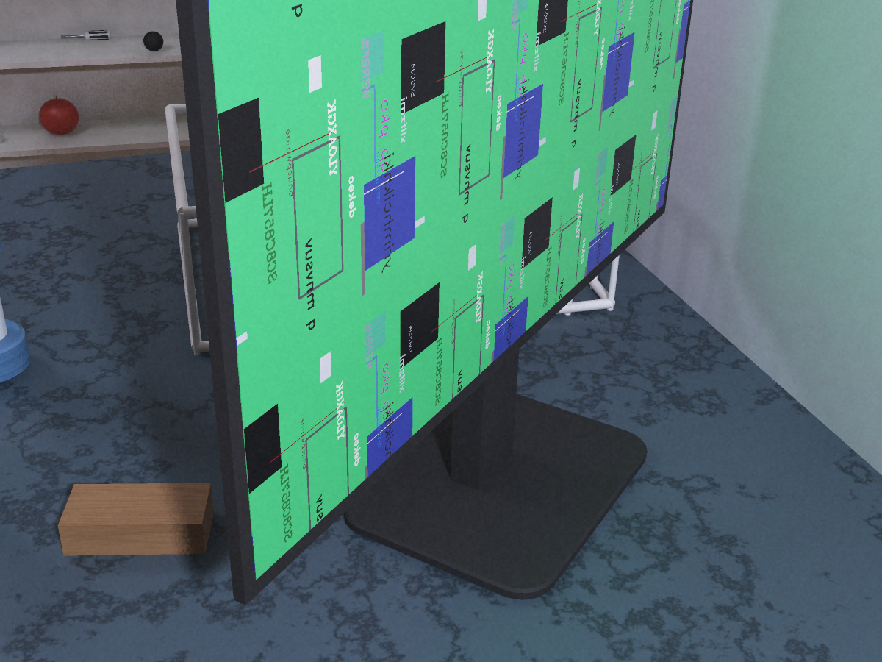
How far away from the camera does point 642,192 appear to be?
95.1 cm

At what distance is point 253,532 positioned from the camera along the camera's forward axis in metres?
0.558

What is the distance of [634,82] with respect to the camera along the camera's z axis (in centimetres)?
85.8

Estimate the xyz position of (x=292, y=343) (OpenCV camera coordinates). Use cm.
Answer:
(-7.3, 0.6, 54.2)

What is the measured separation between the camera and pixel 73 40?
230.9cm

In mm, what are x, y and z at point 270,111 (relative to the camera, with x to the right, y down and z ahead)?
(-74, -95, 476)

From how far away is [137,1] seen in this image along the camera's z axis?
231.7 cm

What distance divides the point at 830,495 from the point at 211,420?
0.506m

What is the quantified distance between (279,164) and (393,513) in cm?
38.4

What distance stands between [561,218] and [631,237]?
0.577ft

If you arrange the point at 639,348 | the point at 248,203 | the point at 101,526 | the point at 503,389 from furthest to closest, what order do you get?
the point at 639,348
the point at 503,389
the point at 101,526
the point at 248,203

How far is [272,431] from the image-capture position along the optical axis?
54.7 cm

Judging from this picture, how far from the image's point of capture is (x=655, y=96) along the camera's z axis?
910 millimetres

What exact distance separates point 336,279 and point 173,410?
42.9cm

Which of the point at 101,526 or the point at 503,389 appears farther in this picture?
the point at 503,389

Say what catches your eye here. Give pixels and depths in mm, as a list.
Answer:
- block (137, 519): 773 mm

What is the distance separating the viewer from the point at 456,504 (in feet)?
2.698

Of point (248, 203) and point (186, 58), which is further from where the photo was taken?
point (248, 203)
